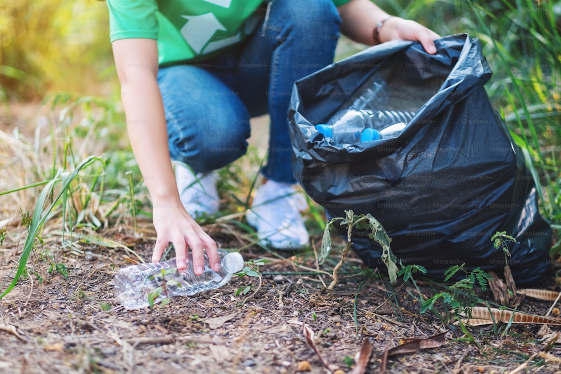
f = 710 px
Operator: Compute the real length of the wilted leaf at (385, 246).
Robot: approximately 0.11 meters
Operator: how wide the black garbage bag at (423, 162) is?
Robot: approximately 0.50 meters
